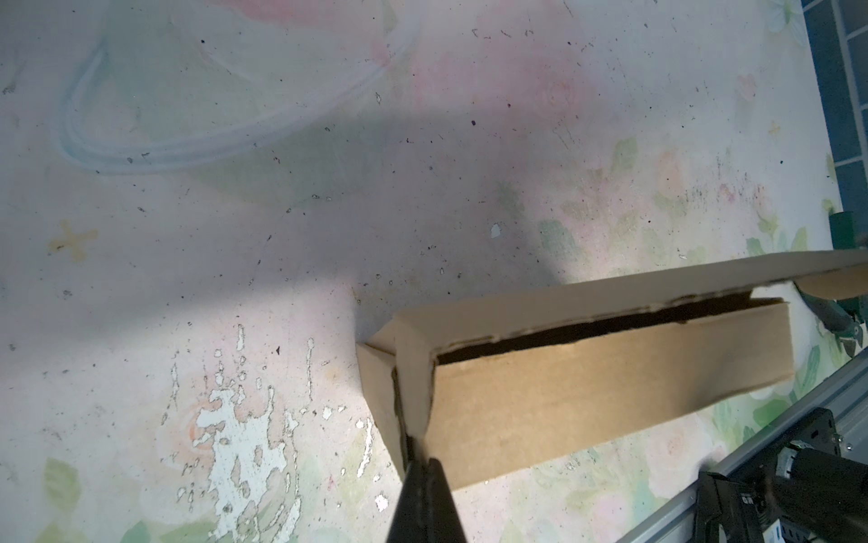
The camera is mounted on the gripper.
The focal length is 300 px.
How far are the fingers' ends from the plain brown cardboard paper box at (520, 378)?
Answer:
1.7 inches
